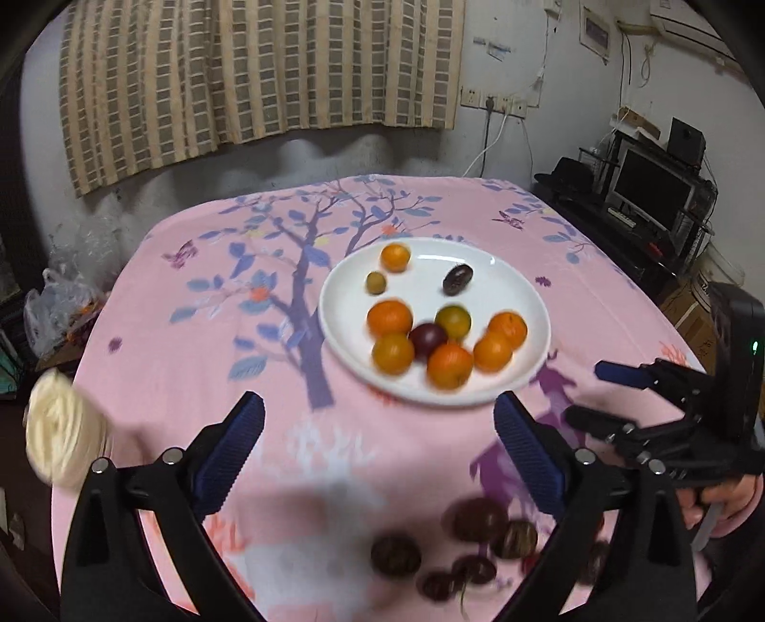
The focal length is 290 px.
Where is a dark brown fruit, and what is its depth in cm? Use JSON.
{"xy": [457, 281], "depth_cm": 33.7}
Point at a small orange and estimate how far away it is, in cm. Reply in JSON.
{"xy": [394, 256], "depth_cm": 36.4}
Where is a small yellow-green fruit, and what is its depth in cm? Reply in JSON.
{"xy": [377, 283], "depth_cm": 34.1}
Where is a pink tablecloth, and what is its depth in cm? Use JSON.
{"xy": [192, 335], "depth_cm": 29.3}
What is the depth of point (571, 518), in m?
0.044
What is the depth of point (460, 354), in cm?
23.8
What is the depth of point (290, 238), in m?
0.431
